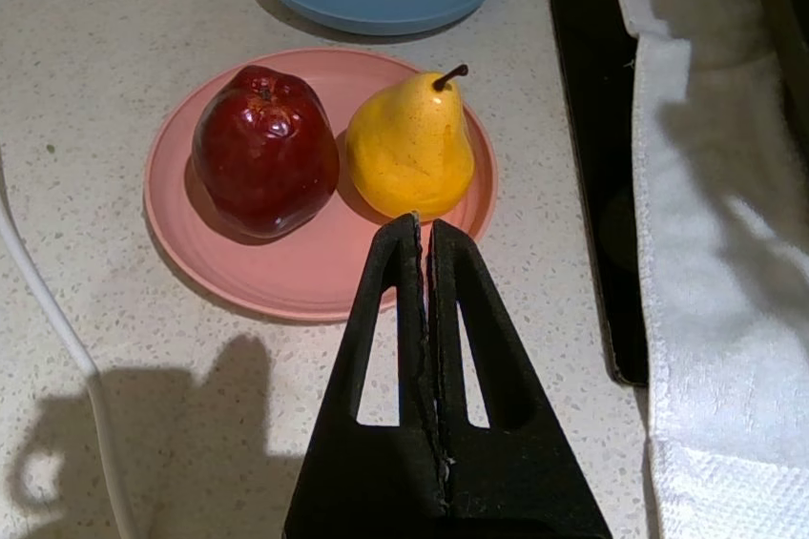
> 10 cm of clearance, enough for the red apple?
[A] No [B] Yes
B
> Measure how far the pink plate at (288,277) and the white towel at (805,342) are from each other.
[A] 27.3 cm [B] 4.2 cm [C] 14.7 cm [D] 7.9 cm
A
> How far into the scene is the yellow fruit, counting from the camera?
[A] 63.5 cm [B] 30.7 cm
B
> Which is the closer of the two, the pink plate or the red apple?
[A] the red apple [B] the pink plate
A
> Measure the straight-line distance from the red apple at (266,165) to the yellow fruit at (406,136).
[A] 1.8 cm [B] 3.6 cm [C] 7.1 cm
C
